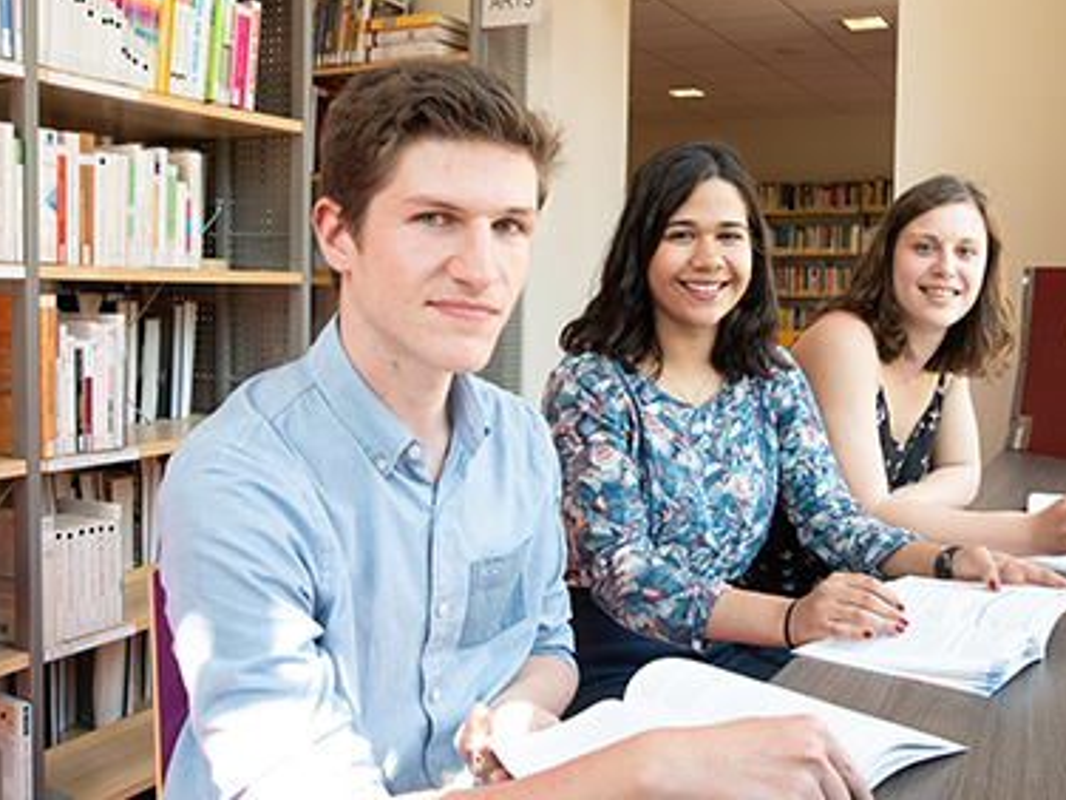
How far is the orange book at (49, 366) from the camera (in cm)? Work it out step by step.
Opposite edges: (48, 294), (48, 457)
True span ≈ 33.6 cm
Span in the image = 457 - 294 = 163 px
Focal length ≈ 1010 px
Depth = focal length · true span / span in the image = 1010 · 33.6 / 163 = 208.2 cm
